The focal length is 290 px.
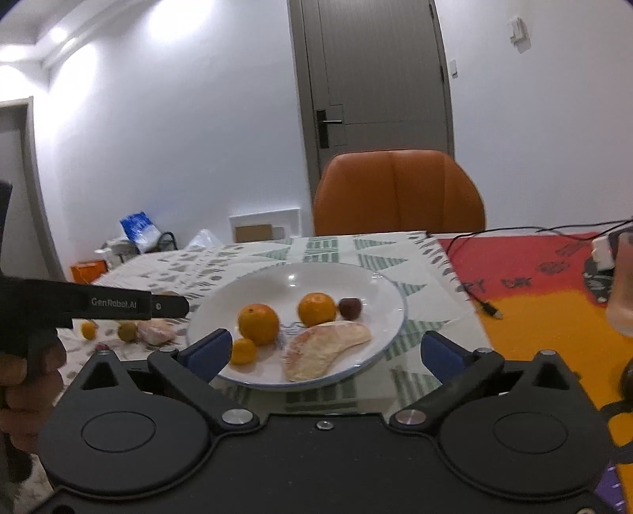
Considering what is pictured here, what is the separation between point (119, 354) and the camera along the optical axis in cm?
27.4

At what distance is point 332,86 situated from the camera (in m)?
1.500

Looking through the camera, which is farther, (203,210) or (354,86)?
(203,210)

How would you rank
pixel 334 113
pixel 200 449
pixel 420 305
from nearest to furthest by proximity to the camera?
pixel 200 449, pixel 420 305, pixel 334 113

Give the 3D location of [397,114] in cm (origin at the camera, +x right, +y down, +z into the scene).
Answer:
(42.3, -85.7, 153.2)

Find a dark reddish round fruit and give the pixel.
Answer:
(350,308)

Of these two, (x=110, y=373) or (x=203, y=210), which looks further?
(x=203, y=210)

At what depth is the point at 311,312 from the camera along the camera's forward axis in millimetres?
282

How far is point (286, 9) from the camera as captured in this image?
1311mm

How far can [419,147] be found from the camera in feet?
5.222

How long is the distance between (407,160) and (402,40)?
3.853 feet

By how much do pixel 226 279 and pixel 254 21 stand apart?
70.85 inches

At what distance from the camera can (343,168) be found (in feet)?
2.565

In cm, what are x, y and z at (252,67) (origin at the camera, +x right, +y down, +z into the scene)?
(-44.2, -117.4, 147.4)

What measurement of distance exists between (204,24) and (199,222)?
1394 mm

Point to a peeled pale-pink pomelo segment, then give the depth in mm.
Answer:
[325,348], 243 mm

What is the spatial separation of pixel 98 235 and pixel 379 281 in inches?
101.44

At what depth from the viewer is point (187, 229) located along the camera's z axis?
6.183 ft

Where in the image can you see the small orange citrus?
(242, 350)

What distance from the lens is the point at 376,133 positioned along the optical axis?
158.5 centimetres
